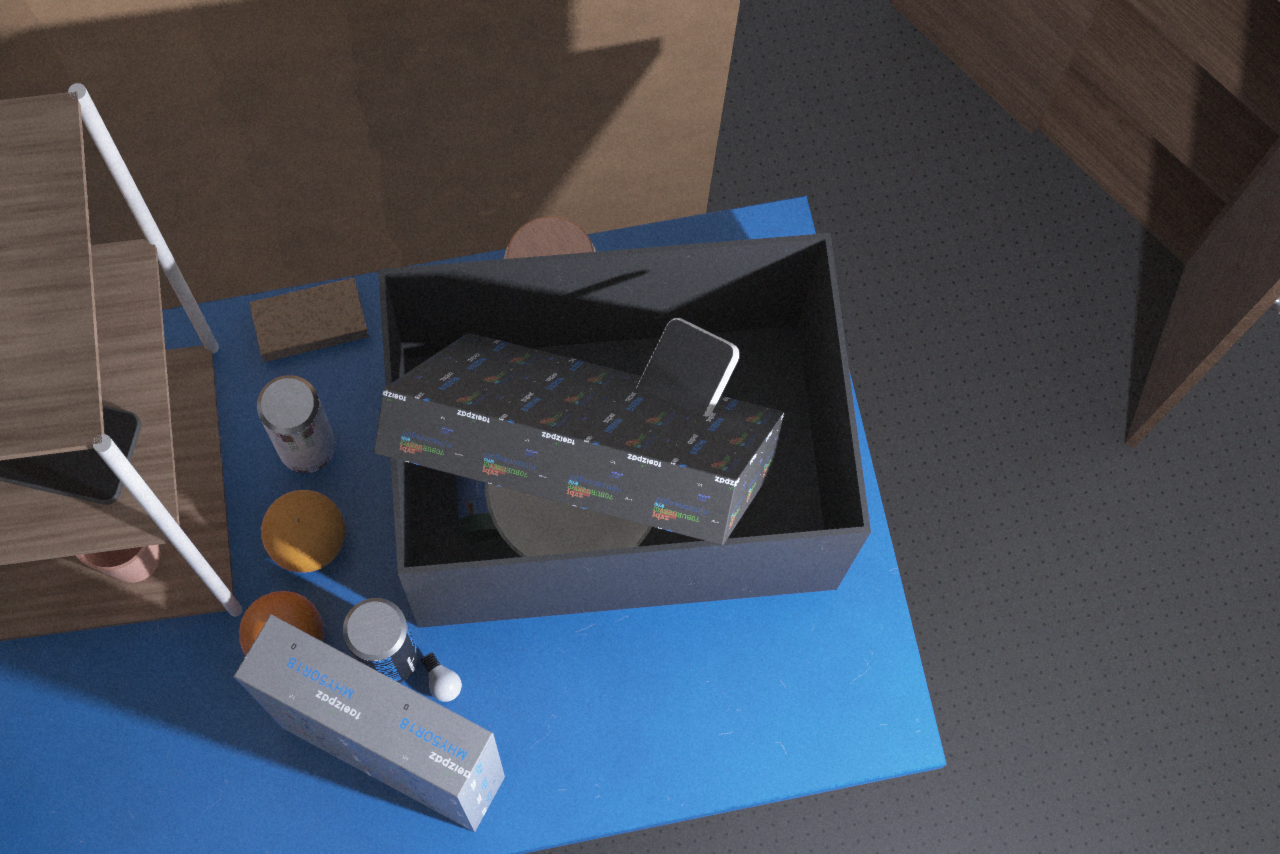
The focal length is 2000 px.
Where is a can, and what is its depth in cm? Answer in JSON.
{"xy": [296, 423], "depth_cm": 171.3}
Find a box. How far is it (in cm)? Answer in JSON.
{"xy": [373, 722], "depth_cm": 150.5}
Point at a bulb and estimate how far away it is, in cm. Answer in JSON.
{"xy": [441, 679], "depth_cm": 176.0}
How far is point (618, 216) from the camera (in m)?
2.662
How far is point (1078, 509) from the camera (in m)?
2.721
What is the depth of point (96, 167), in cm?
222.1
